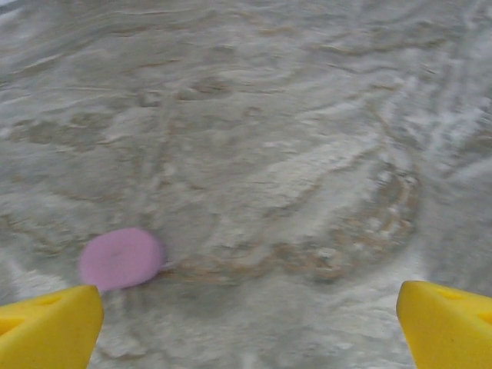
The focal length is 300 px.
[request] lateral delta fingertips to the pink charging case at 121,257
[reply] Left by 9 cm.
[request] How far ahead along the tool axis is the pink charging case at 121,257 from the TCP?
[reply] 10 cm.
